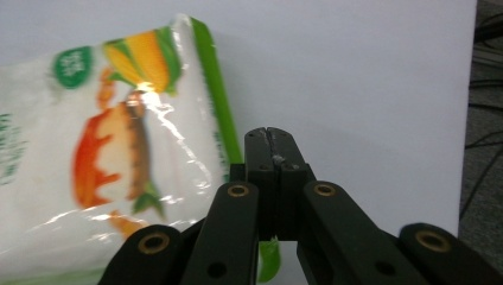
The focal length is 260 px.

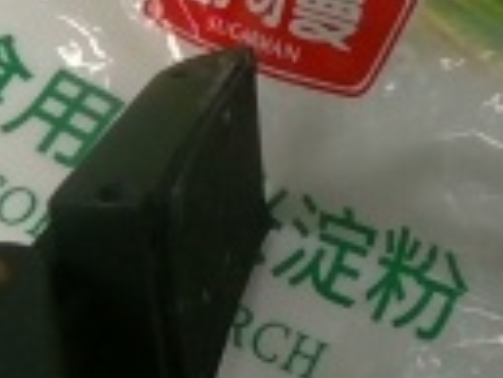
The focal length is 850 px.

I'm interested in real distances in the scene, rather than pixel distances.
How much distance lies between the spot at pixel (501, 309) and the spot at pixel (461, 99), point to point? 2.2 cm
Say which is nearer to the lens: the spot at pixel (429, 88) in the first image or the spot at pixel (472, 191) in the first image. the spot at pixel (429, 88) in the first image
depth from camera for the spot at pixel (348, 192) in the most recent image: 9.2 cm
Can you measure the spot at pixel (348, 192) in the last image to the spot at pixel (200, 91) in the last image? 1.9 cm
